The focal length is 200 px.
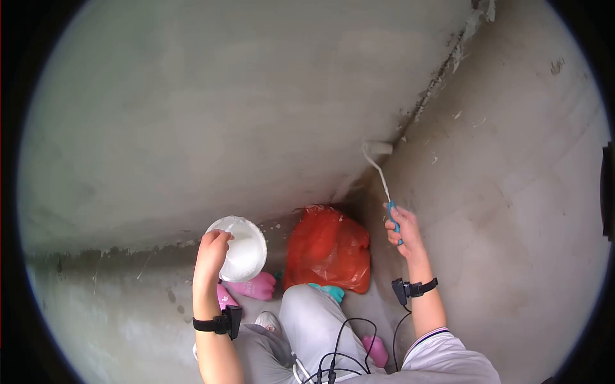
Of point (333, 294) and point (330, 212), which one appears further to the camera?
point (330, 212)

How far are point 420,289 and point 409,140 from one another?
0.411m

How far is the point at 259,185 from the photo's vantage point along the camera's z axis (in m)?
0.621

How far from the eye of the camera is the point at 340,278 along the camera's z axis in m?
0.789

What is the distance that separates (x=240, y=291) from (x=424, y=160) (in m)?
0.830

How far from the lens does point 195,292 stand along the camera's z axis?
25.5 cm

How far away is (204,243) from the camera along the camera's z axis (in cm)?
31.5

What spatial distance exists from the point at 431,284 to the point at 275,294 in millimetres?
657

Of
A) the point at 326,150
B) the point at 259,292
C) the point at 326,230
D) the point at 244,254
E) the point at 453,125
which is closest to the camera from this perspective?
the point at 453,125

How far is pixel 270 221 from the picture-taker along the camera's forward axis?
0.906 metres

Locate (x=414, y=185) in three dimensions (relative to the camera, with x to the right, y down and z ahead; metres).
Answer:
(0.297, -0.020, 0.550)

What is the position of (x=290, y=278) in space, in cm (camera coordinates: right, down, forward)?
(-11.6, 37.0, 77.6)

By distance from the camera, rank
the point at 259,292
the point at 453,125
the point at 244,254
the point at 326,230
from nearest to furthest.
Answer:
the point at 453,125, the point at 244,254, the point at 259,292, the point at 326,230

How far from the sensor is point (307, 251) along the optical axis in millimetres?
823

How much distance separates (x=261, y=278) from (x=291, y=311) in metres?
0.264

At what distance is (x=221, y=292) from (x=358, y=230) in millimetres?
655

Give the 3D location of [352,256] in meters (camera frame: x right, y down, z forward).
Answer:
(0.148, 0.274, 0.794)

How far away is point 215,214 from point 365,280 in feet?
2.322

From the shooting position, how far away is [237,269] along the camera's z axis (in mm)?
525

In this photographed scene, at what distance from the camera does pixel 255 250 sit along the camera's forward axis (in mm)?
603

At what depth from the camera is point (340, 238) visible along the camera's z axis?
2.748ft

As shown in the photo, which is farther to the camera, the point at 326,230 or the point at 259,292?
the point at 326,230

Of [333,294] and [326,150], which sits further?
[333,294]
